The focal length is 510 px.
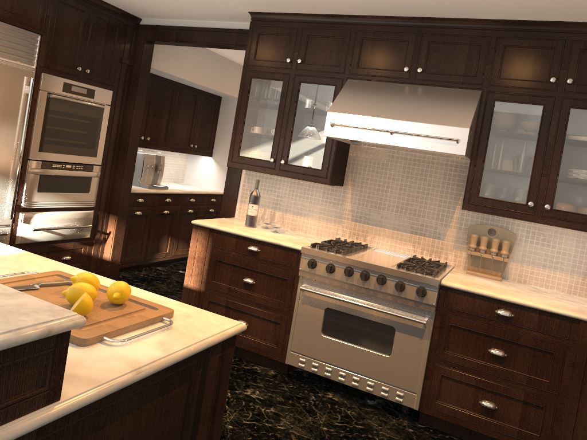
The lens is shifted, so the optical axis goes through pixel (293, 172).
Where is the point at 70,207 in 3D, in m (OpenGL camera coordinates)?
(-2.00, -0.32, -4.52)

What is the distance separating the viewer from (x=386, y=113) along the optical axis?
3.30m

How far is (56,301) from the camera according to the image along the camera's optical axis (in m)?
1.55

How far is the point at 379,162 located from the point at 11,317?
3167 millimetres

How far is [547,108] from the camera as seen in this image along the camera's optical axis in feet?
10.3

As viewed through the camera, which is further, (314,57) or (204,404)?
(314,57)

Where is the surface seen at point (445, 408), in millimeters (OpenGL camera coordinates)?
(907, -1408, -3017)

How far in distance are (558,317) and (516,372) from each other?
39 cm

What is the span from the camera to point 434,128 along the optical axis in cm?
313

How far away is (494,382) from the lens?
2.91 metres

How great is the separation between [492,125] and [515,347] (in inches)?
53.5

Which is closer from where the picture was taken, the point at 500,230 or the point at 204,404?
the point at 204,404

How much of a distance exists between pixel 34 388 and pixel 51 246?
12.4ft

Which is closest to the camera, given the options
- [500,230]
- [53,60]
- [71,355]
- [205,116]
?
[71,355]

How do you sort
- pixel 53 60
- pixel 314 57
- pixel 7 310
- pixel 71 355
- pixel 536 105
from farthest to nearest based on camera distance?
pixel 53 60 > pixel 314 57 > pixel 536 105 > pixel 71 355 > pixel 7 310

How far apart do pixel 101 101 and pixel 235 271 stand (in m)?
2.15

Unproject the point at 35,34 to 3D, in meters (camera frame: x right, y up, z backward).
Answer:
(-2.03, 1.08, -3.97)

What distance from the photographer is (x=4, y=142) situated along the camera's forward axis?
386 cm

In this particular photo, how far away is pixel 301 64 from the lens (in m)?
3.85

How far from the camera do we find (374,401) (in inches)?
131

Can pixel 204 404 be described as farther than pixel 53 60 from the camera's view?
No

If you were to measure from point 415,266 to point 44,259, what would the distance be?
2.23 meters

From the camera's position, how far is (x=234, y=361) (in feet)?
11.8
